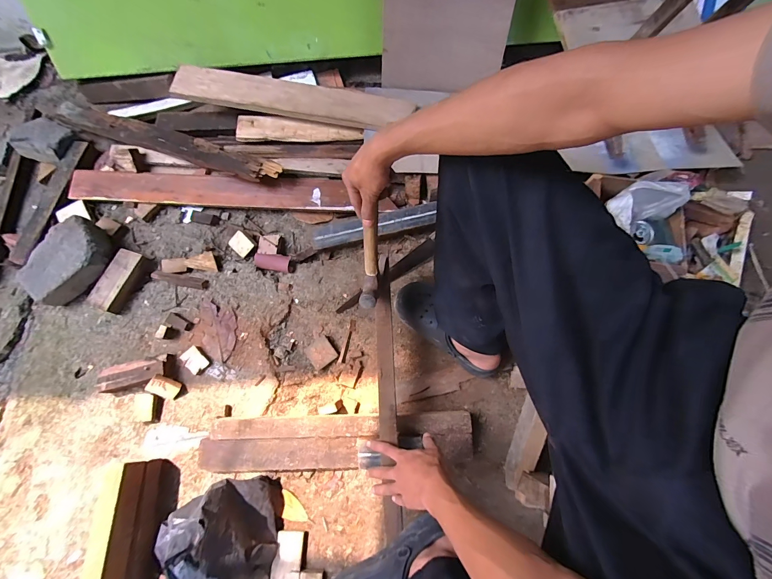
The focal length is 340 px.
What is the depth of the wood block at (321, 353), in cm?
79.8
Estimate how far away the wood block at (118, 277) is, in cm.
84.5
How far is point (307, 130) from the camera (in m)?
0.907
